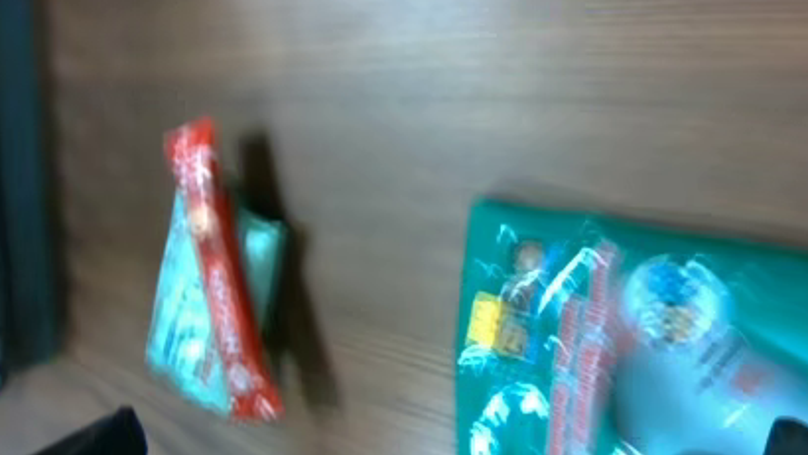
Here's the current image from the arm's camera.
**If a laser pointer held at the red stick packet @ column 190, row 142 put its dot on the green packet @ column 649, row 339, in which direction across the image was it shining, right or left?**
Right

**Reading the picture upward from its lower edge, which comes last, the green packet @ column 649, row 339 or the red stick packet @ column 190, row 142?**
The red stick packet

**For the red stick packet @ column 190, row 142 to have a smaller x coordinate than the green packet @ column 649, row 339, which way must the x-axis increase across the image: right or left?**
Right

